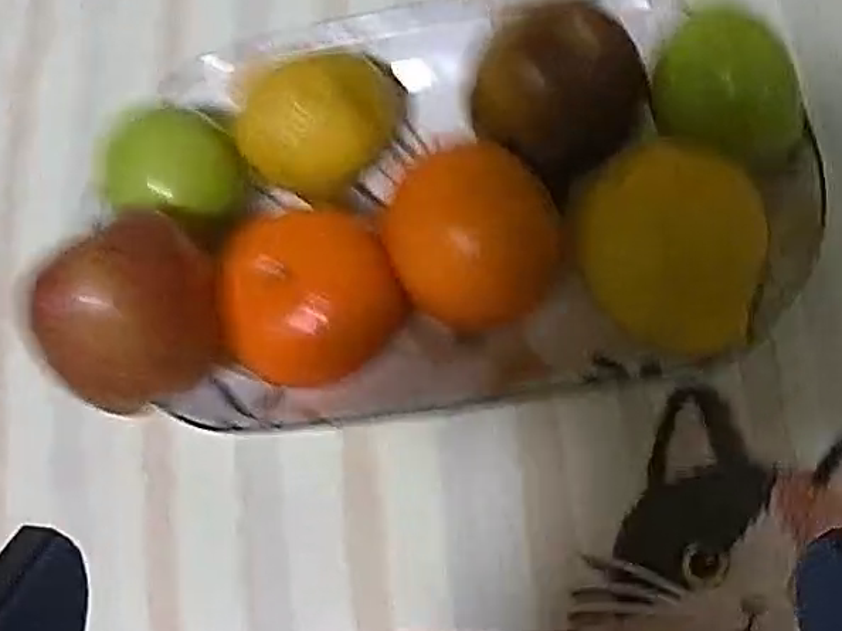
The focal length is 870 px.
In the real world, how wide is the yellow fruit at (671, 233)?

6.1 centimeters.

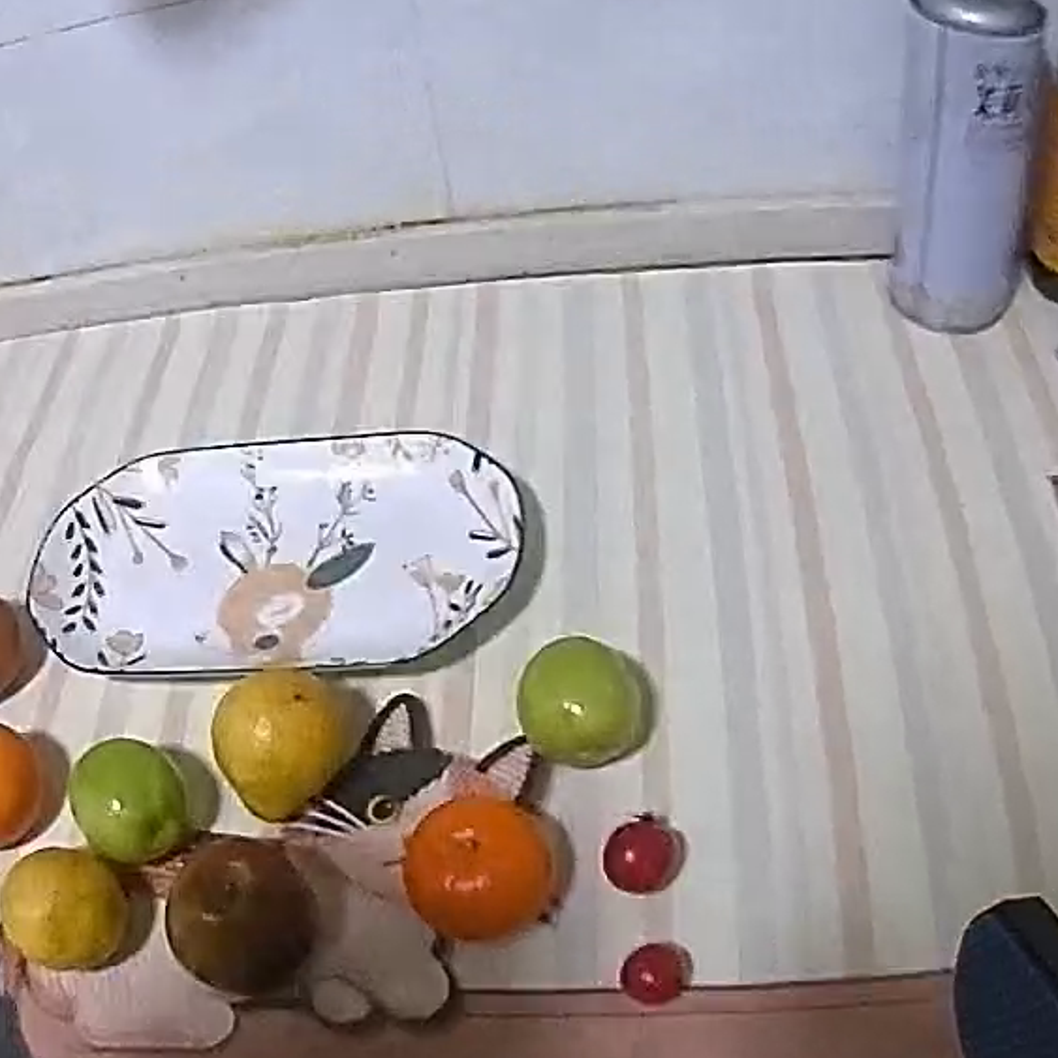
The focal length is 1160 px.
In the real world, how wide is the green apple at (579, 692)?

5.9 centimeters.

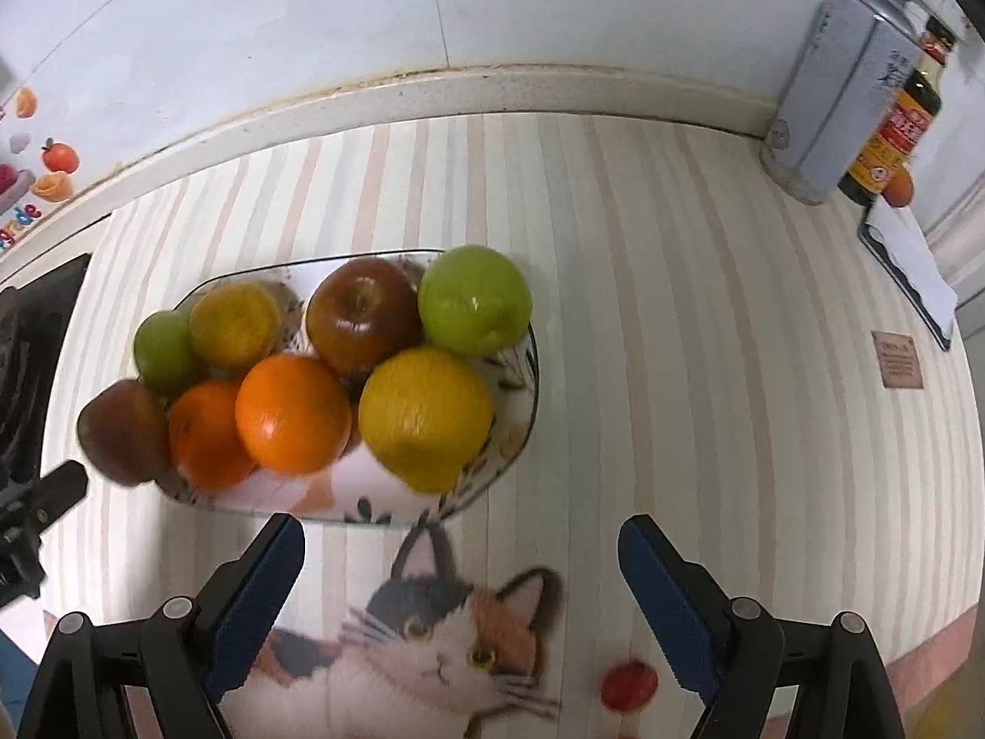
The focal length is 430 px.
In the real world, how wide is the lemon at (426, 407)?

5.9 centimeters.

